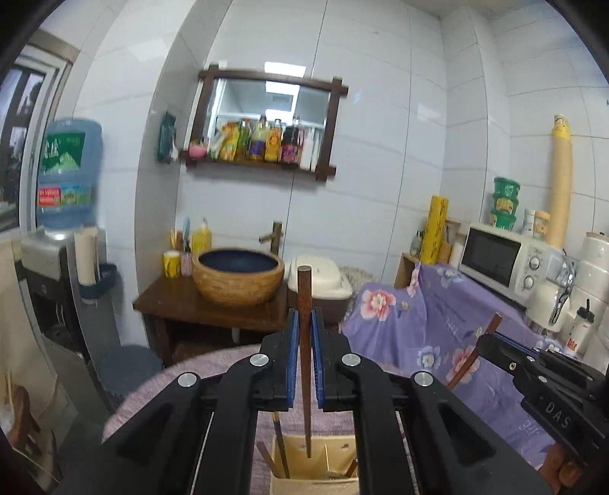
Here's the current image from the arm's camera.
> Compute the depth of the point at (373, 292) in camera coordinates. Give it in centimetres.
87.9
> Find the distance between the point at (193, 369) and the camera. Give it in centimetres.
48.3
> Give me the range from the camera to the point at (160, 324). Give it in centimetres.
75.5
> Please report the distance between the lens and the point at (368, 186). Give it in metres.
1.180
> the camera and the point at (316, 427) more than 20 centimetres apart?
yes
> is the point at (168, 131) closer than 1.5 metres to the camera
yes
